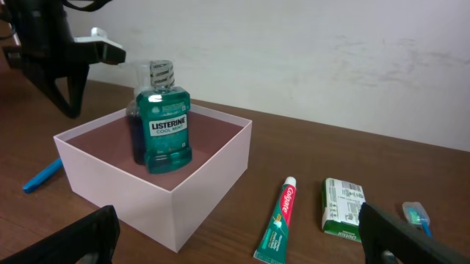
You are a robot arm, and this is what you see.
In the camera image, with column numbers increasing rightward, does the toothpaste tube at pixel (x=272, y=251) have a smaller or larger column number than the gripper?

larger

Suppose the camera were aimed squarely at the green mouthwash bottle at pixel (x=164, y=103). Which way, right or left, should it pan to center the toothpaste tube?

right

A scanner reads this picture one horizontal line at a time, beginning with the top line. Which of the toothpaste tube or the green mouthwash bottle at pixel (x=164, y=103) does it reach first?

the green mouthwash bottle

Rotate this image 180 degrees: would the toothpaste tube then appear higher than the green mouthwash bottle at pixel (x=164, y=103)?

yes

